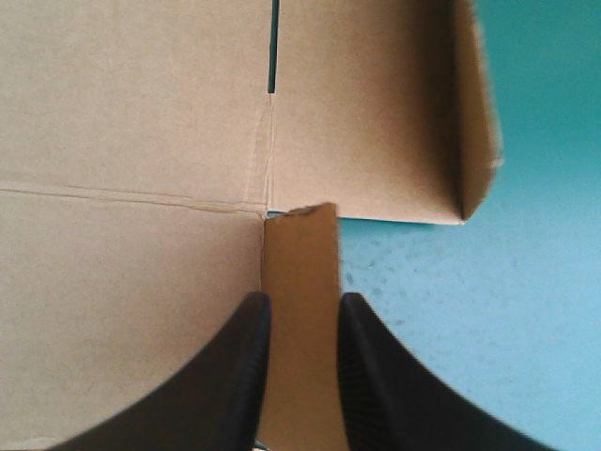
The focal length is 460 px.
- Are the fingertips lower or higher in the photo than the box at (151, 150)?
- Lower
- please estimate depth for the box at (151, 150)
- Approximately 209 millimetres
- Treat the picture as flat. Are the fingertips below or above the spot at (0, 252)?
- Below
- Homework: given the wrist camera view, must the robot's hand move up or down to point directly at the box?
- Up
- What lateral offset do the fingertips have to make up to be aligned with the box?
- 68 millimetres to the left
